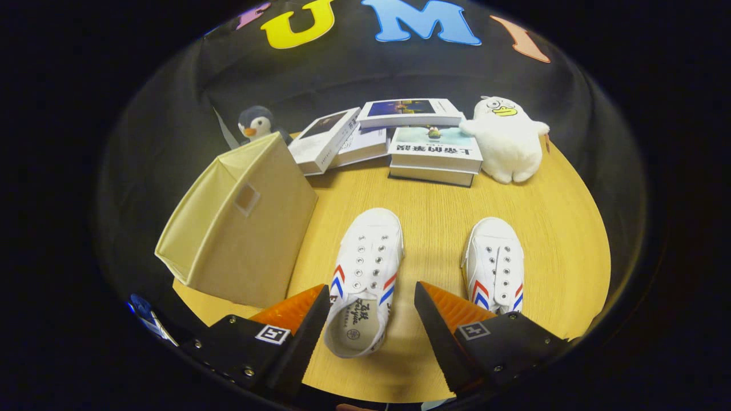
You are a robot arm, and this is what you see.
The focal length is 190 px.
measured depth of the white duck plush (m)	0.247
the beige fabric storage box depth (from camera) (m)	0.184
